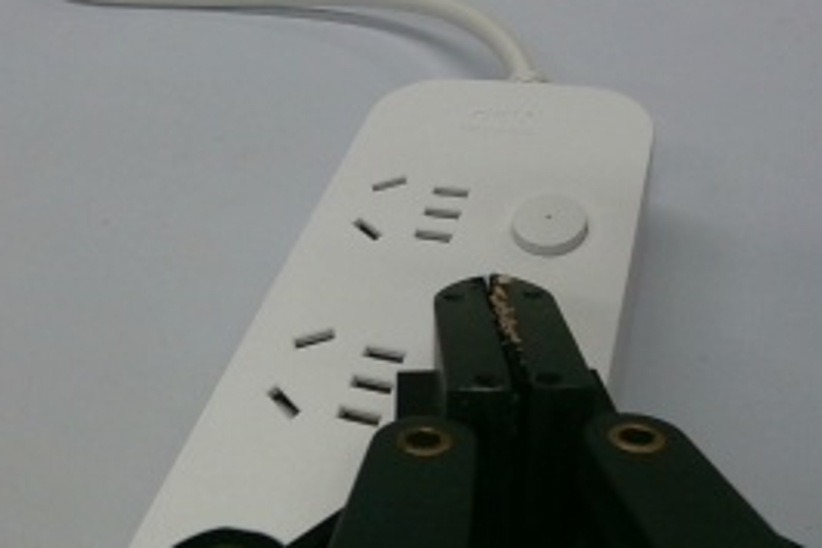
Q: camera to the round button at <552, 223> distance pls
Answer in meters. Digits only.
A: 0.13
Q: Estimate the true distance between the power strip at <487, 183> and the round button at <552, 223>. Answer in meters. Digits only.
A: 0.02
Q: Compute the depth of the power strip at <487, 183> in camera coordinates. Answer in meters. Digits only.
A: 0.14
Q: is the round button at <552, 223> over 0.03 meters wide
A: no
